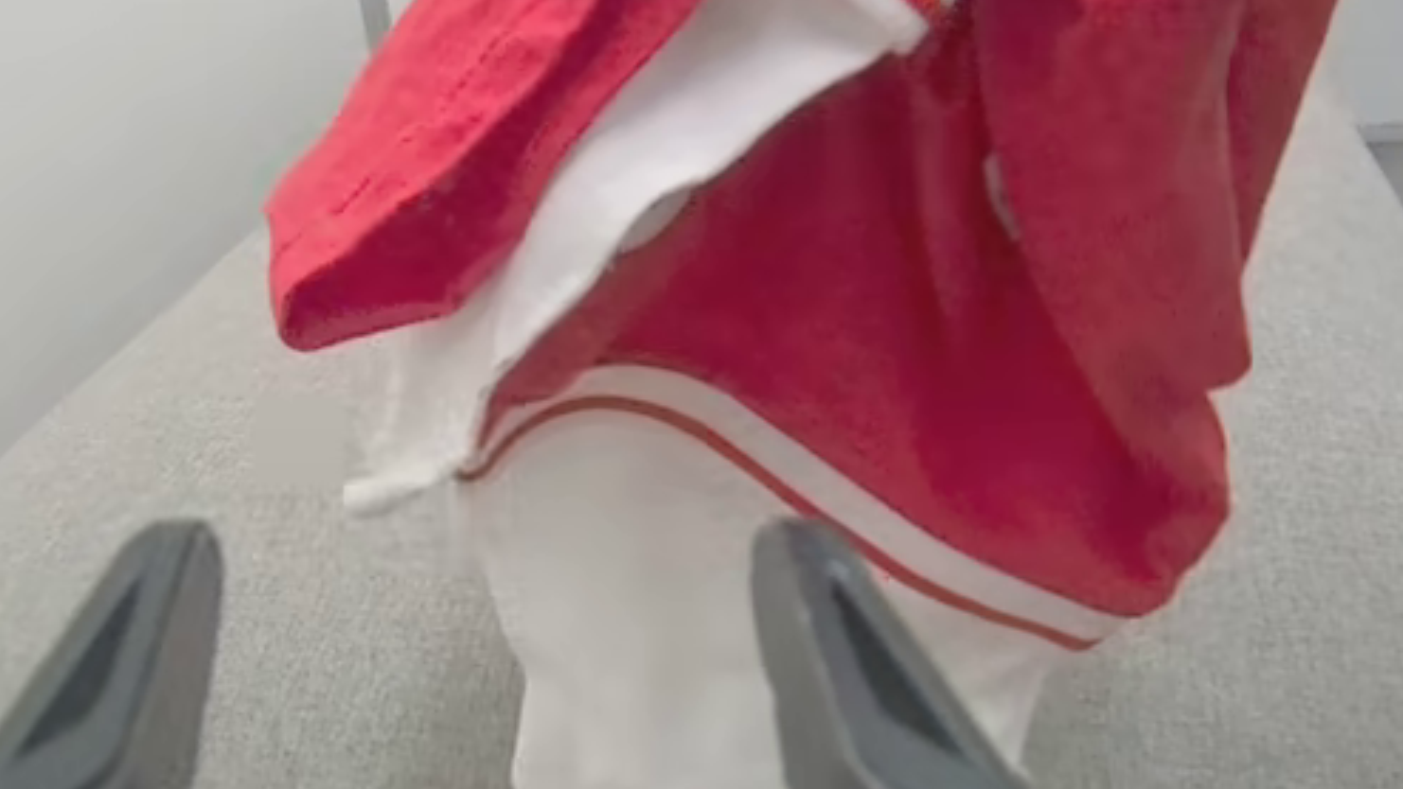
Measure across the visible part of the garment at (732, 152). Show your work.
Real span ≈ 13.5 cm
Endpoints: (368, 70), (1238, 267)
Span in the image = √((1238 - 368)² + (267 - 70)²) = 892 px
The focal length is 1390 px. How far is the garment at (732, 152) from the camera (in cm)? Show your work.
Distance from the camera = focal length · real span / span in the image = 1390 · 13.5 / 892 = 21.0 cm
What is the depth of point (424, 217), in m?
0.200
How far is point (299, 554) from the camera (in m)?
0.406
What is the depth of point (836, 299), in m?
0.240
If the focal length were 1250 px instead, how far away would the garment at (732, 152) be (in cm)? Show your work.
Distance from the camera = focal length · real span / span in the image = 1250 · 13.5 / 892 = 18.9 cm
